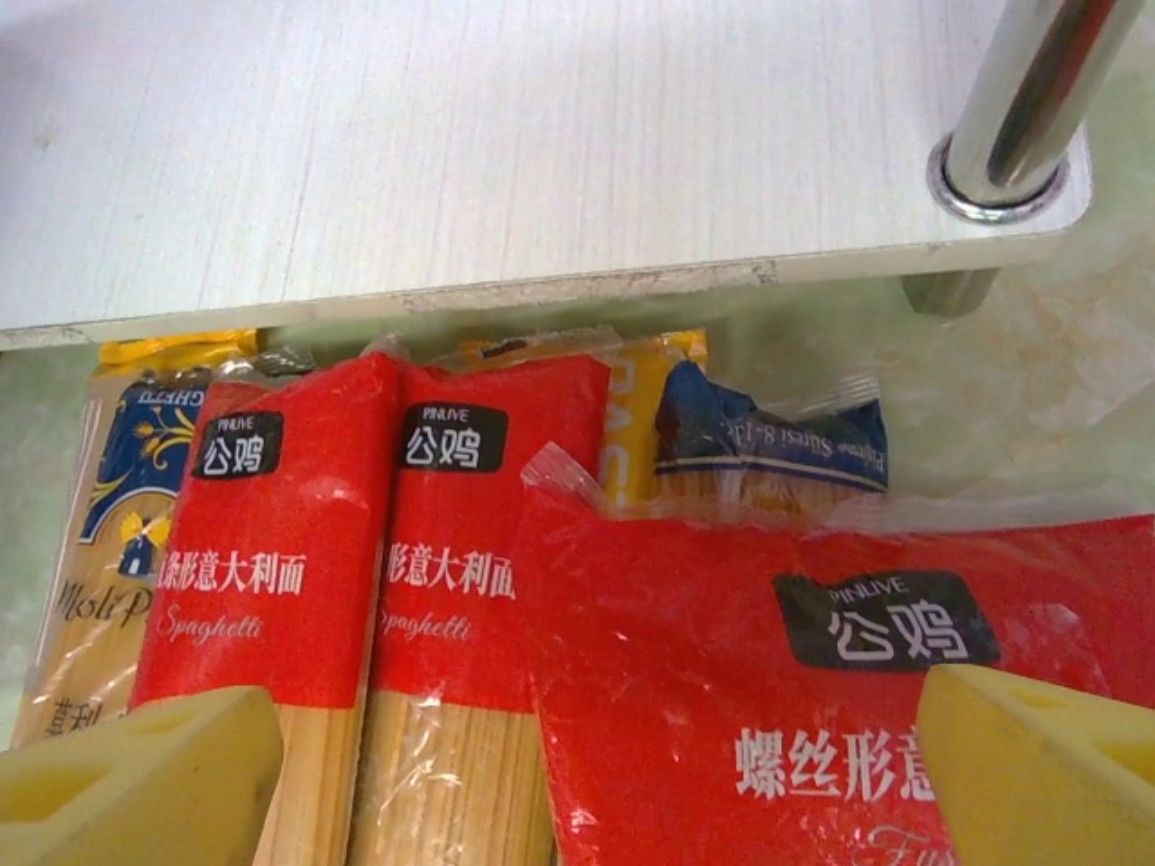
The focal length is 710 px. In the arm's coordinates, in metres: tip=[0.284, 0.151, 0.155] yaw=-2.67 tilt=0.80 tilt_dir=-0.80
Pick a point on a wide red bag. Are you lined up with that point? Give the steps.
Wide red bag: pixel (728, 672)
Where the gripper would land if lowered straight down: (679, 693)
Offset right in the image ≈ 0.010 m
Offset up in the image ≈ 0.004 m
Image right, in the arm's axes = (cos(yaw), sin(yaw)) = (cos(-2.67), sin(-2.67)) = (-0.891, -0.454)
Image up, in the arm's axes = (-sin(yaw), cos(yaw)) = (0.454, -0.891)
Move = offset right × image right + offset up × image up = 0.010 × (-0.891, -0.454) + 0.004 × (0.454, -0.891) = (-0.007, -0.008) m
New position = tip + move = (0.284, 0.151) + (-0.007, -0.008) = (0.277, 0.143) m
Length of the move = √((-0.007)² + (-0.008)²) = 0.011 m
Lined up (within 0.02 m)? 0.011 < 0.02, so yes
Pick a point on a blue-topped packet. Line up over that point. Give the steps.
Blue-topped packet: pixel (731, 451)
Where the gripper would land if lowered straight down: (679, 693)
Offset right in the image ≈ 0.012 m
Offset up in the image ≈ 0.063 m
Image right, in the arm's axes = (cos(yaw), sin(yaw)) = (cos(-2.67), sin(-2.67)) = (-0.891, -0.454)
Image up, in the arm's axes = (-sin(yaw), cos(yaw)) = (0.454, -0.891)
Move = offset right × image right + offset up × image up = 0.012 × (-0.891, -0.454) + 0.063 × (0.454, -0.891) = (0.018, -0.062) m
New position = tip + move = (0.284, 0.151) + (0.018, -0.062) = (0.302, 0.089) m
Length of the move = √(0.018² + (-0.062)²) = 0.065 m
Lined up already (within 0.02 m)? 0.065 ≥ 0.02, so no
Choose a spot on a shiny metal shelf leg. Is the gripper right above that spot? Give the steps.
Shiny metal shelf leg: pixel (997, 170)
Where the gripper would land if lowered straight down: (679, 693)
Offset right in the image ≈ 0.082 m
Offset up in the image ≈ 0.113 m
Image right, in the arm's axes = (cos(yaw), sin(yaw)) = (cos(-2.67), sin(-2.67)) = (-0.891, -0.454)
Image up, in the arm's axes = (-sin(yaw), cos(yaw)) = (0.454, -0.891)
Move = offset right × image right + offset up × image up = 0.082 × (-0.891, -0.454) + 0.113 × (0.454, -0.891) = (-0.022, -0.138) m
New position = tip + move = (0.284, 0.151) + (-0.022, -0.138) = (0.262, 0.013) m
Length of the move = √((-0.022)² + (-0.138)²) = 0.140 m
Lined up (within 0.02 m)? 0.140 ≥ 0.02, so no
